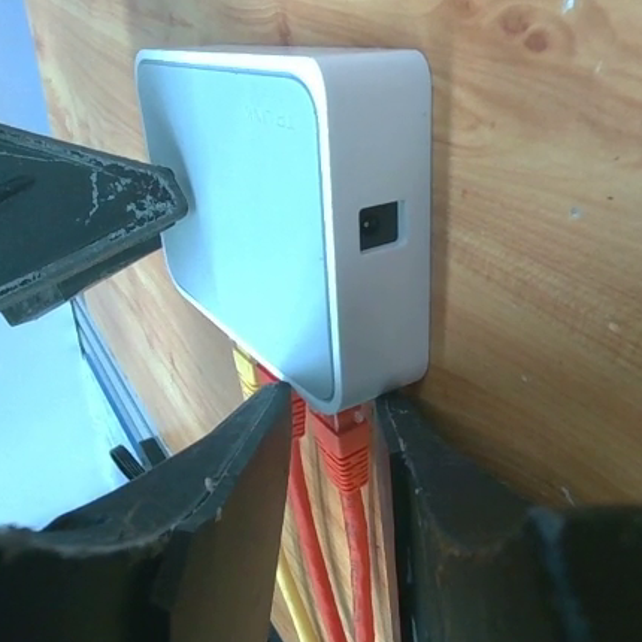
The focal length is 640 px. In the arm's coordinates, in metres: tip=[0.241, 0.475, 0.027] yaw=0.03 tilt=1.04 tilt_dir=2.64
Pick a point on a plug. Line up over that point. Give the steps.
Plug: pixel (341, 442)
Where the gripper would land: (336, 399)
Error right in the picture ≈ 0.006 m
Error up in the picture ≈ -0.008 m
Picture right, in the arm's axes = (cos(yaw), sin(yaw)) = (cos(0.03), sin(0.03)) = (1.000, 0.030)
Picture up, in the arm's axes = (-sin(yaw), cos(yaw)) = (-0.030, 1.000)
Move = error right × picture right + error up × picture up = 0.006 × (1.000, 0.030) + (-0.008) × (-0.030, 1.000) = (0.006, -0.008) m
Target = tip + move = (0.241, 0.475) + (0.006, -0.008) = (0.247, 0.467) m
Distance to move = √(0.006² + (-0.008)²) = 0.010 m
Lined up before the move (within 0.02 m)? 0.010 < 0.02, so yes
